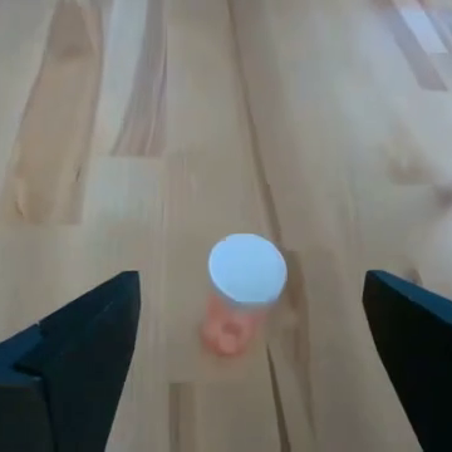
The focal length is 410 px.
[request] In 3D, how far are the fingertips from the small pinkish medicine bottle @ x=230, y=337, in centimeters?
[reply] 6.3
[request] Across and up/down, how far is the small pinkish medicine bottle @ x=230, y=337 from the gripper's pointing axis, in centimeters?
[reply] 0.8 left and 4.5 down
